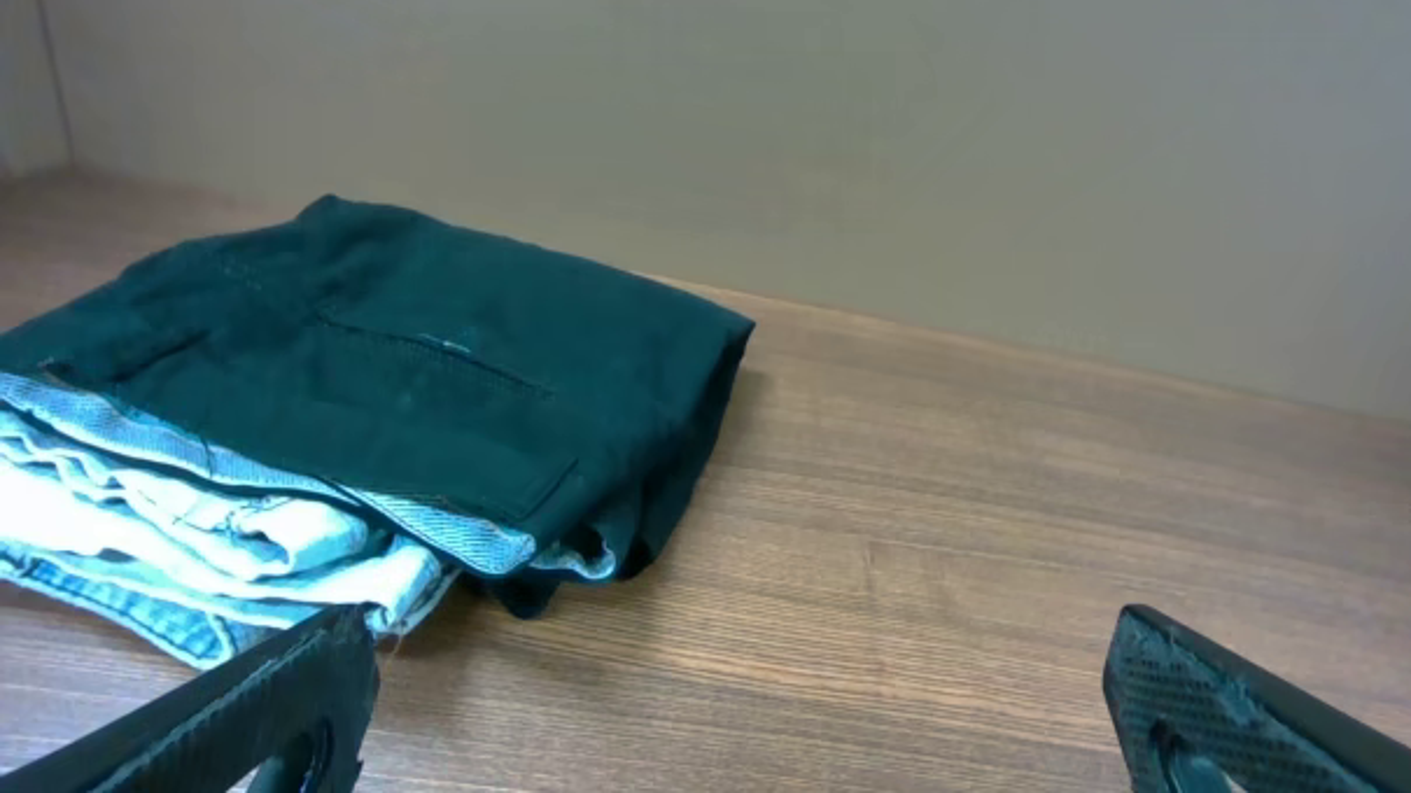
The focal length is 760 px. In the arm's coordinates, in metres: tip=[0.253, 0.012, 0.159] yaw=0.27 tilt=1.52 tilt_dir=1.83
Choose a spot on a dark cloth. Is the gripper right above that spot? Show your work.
Dark cloth: at (427, 362)
Where the gripper would land: below the picture
Error right in the picture ≈ -0.120 m
Error up in the picture ≈ 0.222 m
Picture right, in the arm's axes = (cos(yaw), sin(yaw)) = (cos(0.27), sin(0.27)) = (0.964, 0.267)
Picture up, in the arm's axes = (-sin(yaw), cos(yaw)) = (-0.267, 0.964)
Move = error right × picture right + error up × picture up = -0.120 × (0.964, 0.267) + 0.222 × (-0.267, 0.964) = (-0.175, 0.182) m
Goal = tip + move = (0.253, 0.012) + (-0.175, 0.182) = (0.078, 0.194) m
Length of the move = √((-0.175)² + 0.182²) = 0.252 m
Lined up (within 0.02 m)? 0.252 ≥ 0.02, so no
